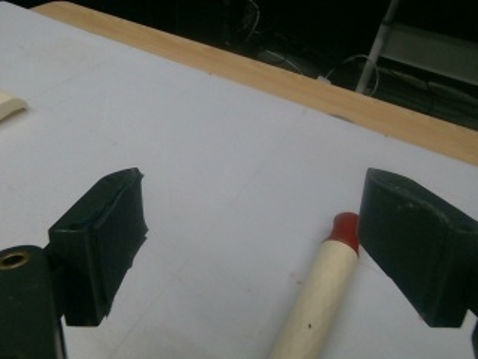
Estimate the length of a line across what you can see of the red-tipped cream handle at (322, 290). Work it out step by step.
Real size ≈ 2.3 cm
Endpoints: (304, 282), (342, 300)
Apparent size = sqrt((342 - 304)^2 + (300 - 282)^2) = 42 px
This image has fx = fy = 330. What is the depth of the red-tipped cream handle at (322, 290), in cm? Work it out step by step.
Depth = focal length * real size / apparent size = 330 * 2.3 / 42 = 18.1 cm
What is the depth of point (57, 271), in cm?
6.7
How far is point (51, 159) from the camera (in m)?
0.265
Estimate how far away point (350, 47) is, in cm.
153.4
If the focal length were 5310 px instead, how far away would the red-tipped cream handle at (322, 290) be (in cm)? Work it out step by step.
Depth = focal length * real size / apparent size = 5310 * 2.3 / 42 = 290.8 cm
